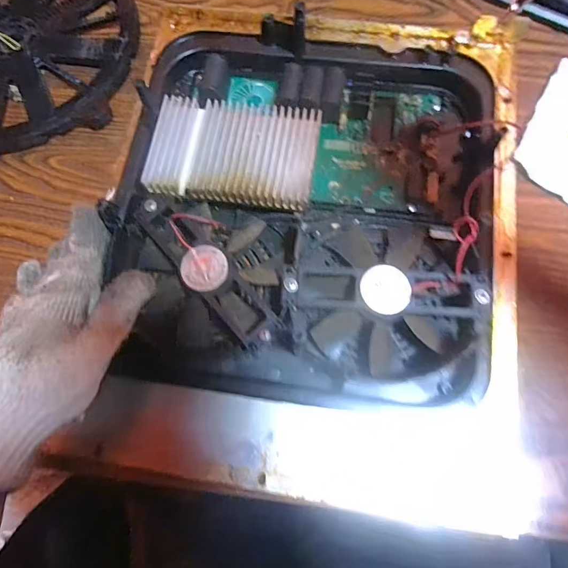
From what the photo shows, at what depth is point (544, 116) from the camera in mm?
343

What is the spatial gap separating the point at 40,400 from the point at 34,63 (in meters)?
0.31

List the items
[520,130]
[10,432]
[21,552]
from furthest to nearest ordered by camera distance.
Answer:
[21,552] > [520,130] > [10,432]

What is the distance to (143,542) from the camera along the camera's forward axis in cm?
49.4

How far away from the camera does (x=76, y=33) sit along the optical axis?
368mm

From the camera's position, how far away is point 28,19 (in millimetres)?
371

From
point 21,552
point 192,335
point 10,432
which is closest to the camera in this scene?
point 10,432

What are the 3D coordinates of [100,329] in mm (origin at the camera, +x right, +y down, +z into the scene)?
(-108, 27, 233)

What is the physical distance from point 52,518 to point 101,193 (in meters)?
0.41

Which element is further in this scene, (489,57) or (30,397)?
(489,57)

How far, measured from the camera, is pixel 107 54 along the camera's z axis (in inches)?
14.18

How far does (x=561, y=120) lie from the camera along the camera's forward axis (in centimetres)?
34.5

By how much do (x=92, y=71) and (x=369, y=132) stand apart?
0.25m

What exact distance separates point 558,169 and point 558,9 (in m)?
0.16

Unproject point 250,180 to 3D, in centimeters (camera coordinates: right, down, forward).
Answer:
(-2.5, -7.5, 29.3)

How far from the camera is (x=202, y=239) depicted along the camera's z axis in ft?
0.96

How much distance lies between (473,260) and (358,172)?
111 mm

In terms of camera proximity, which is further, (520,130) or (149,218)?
(520,130)

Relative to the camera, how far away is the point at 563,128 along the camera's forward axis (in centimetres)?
34.4

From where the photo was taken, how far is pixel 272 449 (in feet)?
0.91

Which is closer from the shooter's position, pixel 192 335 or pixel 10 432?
pixel 10 432

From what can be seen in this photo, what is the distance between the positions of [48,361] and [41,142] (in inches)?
8.91

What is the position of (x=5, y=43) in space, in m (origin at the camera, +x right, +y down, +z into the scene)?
(-0.250, -0.216, 0.364)
